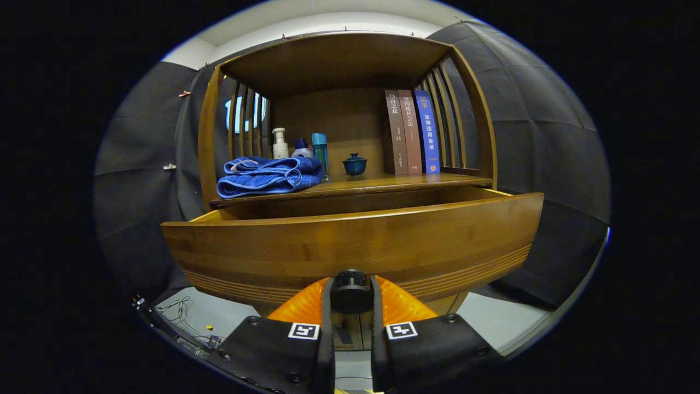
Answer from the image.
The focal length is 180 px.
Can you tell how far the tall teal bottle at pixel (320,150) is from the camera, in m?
about 0.431 meters
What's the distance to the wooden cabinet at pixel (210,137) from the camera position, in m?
about 0.233 meters
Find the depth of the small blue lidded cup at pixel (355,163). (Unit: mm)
about 462 millimeters
